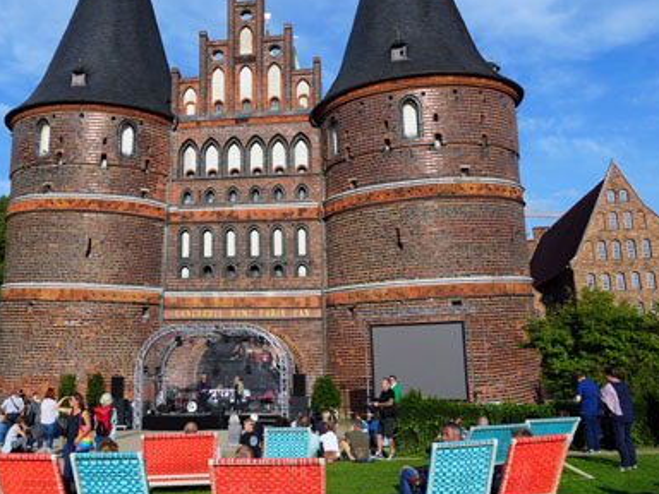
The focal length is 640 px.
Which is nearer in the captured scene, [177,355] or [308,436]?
[308,436]

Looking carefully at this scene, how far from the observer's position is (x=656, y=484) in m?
9.30

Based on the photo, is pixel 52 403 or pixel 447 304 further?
pixel 447 304

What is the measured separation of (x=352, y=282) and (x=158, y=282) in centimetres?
725

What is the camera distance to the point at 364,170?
855 inches

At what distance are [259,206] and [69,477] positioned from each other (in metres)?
17.2

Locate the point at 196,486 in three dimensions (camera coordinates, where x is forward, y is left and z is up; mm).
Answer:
(9361, 1956, -3504)

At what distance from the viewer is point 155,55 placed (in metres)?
25.6

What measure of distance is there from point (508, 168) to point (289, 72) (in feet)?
29.0

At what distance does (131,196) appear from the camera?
892 inches

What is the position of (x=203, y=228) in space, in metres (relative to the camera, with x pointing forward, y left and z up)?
(23.92, 4.79, 0.69)

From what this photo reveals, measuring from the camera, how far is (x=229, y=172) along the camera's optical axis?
24394mm

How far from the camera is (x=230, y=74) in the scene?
2453cm

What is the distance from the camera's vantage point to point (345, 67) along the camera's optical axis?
23200mm

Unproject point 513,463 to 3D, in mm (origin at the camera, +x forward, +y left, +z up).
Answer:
(7012, -1907, -2261)

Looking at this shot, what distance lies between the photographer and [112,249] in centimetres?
2194

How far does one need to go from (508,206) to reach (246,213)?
9244 mm

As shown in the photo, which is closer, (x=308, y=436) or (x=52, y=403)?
(x=308, y=436)

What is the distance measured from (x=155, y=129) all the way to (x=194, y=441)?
684 inches

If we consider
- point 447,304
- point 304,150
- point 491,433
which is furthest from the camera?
point 304,150

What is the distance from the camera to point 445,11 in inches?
910

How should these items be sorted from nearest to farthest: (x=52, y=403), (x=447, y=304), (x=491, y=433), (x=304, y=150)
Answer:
(x=491, y=433) → (x=52, y=403) → (x=447, y=304) → (x=304, y=150)

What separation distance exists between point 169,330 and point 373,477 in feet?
41.9
